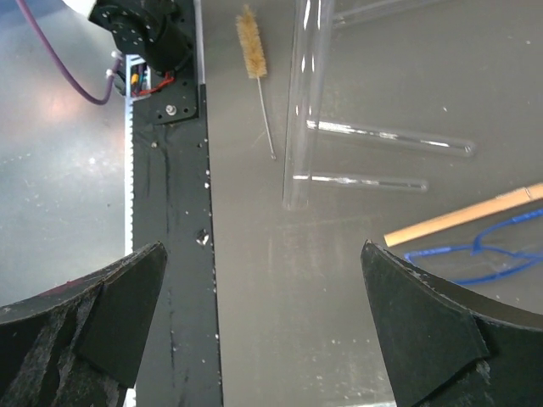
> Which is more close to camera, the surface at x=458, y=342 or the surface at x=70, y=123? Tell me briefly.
the surface at x=458, y=342
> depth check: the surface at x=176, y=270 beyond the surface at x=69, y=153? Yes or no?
no
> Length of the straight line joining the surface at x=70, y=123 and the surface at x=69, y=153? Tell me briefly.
That's roughly 49 mm.
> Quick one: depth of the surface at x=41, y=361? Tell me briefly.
Maybe 68 mm.
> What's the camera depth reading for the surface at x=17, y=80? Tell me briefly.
I'd say 560 mm.
